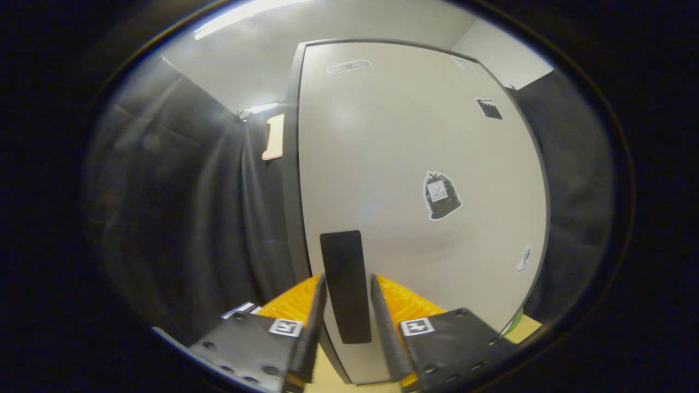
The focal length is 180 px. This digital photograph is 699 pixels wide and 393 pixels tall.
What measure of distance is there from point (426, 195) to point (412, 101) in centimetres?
12.1

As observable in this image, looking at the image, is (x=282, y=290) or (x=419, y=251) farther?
(x=282, y=290)

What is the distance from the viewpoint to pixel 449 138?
0.516 ft

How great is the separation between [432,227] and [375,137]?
0.107 metres

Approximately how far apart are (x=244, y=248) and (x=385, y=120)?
865mm

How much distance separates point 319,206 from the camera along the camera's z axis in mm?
144

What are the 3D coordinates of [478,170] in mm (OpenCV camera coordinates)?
(131, -40, 152)

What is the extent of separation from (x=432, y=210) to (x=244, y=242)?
862 mm

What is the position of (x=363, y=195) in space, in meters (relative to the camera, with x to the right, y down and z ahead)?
(0.008, -0.007, 0.145)

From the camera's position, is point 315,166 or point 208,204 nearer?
point 315,166

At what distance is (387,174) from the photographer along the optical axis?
15.0 centimetres

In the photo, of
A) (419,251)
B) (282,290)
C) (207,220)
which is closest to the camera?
(419,251)

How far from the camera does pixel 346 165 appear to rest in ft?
0.480

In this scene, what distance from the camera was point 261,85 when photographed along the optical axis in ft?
3.241

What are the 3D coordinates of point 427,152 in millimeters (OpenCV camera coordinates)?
(71, -57, 155)

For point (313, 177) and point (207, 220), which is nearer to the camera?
point (313, 177)

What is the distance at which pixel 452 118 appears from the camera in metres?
0.157

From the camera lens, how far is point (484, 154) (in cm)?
15.3

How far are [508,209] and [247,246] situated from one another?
3.088 ft

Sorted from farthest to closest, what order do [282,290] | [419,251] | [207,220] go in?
[282,290]
[207,220]
[419,251]

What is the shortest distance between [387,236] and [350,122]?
11.9cm

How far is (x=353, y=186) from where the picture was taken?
145 millimetres

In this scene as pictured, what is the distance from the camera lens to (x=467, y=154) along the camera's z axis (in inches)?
6.09
